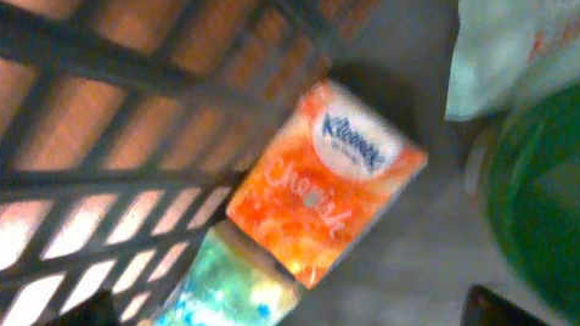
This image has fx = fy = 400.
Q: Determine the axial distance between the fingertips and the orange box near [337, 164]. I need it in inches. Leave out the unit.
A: 3.0
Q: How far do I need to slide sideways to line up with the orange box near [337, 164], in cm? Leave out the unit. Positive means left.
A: -1.8
